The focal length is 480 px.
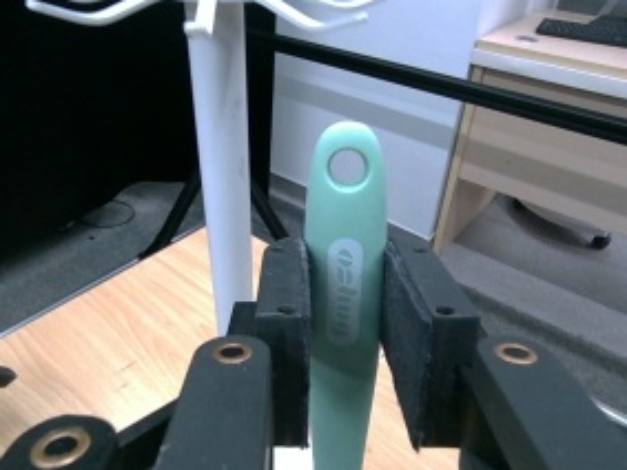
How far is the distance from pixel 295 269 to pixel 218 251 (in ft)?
0.401

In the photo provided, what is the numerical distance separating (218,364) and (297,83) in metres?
1.738

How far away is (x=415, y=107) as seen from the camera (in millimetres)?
1493

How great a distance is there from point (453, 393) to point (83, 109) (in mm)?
1663

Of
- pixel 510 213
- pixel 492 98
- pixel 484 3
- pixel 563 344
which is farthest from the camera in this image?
pixel 510 213

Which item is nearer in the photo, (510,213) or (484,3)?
(484,3)

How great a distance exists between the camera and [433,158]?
1.539 m

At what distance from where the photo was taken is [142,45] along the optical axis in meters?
1.570

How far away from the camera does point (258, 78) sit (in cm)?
170.0

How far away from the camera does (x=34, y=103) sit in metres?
1.364

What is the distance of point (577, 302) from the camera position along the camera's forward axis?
158.9cm

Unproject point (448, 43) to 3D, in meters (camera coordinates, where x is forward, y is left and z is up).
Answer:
(1.346, -0.373, 0.529)

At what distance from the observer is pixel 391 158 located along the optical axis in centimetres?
163.2

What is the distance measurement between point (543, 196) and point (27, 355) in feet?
4.438

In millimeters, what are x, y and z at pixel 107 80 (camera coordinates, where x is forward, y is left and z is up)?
(1523, 656, 490)

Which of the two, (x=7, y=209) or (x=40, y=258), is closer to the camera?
(x=7, y=209)

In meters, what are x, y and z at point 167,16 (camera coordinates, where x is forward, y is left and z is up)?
(1.599, 0.486, 0.725)

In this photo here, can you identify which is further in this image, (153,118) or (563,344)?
(153,118)

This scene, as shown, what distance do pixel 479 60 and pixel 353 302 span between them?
54.08 inches

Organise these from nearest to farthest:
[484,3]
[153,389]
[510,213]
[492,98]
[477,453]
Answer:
[477,453] < [153,389] < [492,98] < [484,3] < [510,213]

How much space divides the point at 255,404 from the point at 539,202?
153.8 centimetres

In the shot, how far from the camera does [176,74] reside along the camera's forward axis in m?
1.730

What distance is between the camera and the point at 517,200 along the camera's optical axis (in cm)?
211.2
